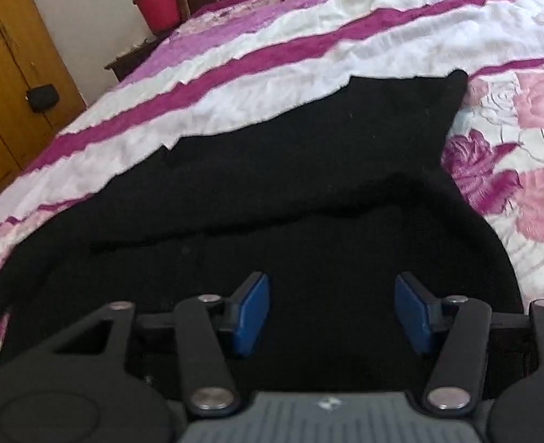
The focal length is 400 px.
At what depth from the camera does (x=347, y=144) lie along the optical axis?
1.072ft

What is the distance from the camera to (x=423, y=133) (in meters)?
0.27

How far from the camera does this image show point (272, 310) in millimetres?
229

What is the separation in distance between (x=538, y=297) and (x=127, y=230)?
337 millimetres

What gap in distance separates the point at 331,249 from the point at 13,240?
0.54 meters

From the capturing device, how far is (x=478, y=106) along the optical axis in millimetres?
290

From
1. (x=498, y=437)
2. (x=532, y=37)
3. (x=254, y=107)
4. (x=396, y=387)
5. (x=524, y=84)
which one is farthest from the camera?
(x=254, y=107)

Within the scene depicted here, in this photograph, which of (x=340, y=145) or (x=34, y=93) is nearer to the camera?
(x=340, y=145)

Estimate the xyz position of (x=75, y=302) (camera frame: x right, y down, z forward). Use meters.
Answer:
(-0.175, 0.074, 0.324)

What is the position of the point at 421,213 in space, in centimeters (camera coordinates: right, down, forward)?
(8.9, -0.4, 22.9)

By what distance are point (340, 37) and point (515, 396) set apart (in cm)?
59.0

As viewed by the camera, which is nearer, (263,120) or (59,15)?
(263,120)

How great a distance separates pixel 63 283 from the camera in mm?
355

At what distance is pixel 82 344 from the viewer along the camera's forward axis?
0.08 meters

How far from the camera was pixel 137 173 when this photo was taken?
482mm

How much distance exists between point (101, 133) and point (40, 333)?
0.60 meters

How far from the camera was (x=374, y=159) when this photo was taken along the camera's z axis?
0.28 meters

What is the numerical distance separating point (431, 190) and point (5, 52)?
2.68 meters

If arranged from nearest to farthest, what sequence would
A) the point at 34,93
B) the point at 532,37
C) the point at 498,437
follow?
the point at 498,437 < the point at 532,37 < the point at 34,93

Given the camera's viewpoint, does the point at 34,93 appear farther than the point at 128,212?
Yes

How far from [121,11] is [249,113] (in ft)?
7.46

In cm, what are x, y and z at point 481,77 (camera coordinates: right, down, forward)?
(18.9, -13.0, 31.7)

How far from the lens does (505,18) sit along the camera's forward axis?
378 millimetres
